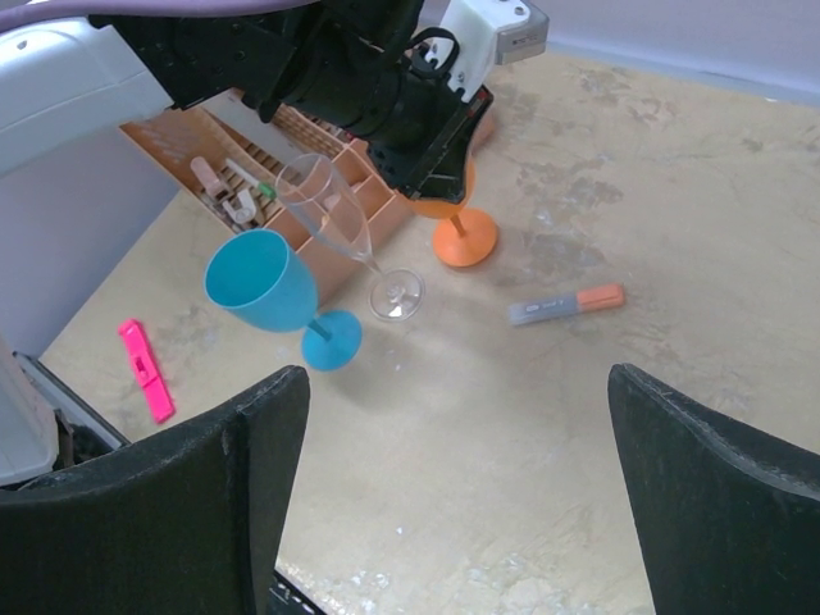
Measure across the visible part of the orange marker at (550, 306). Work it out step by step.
True size ≈ 11.7 cm
Endpoints: (508, 315), (623, 293)
Size in pixels = √((623 - 508)² + (315 - 293)²) = 117 px
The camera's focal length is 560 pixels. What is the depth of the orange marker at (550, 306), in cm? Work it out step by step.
Depth = focal length × true size / size in pixels = 560 × 11.7 / 117 = 56.0 cm
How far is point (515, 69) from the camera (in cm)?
74.9
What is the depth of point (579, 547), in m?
0.477
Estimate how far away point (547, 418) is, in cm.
53.4
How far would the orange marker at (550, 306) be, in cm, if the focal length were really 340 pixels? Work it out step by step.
Depth = focal length × true size / size in pixels = 340 × 11.7 / 117 = 34.0 cm
